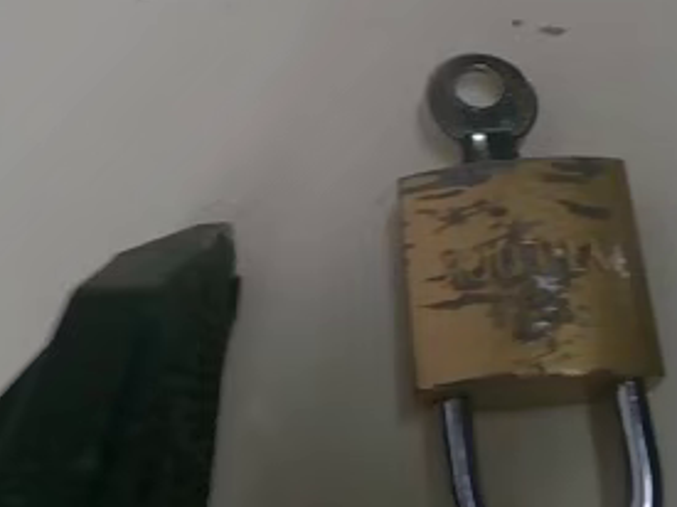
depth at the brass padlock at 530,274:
92 millimetres
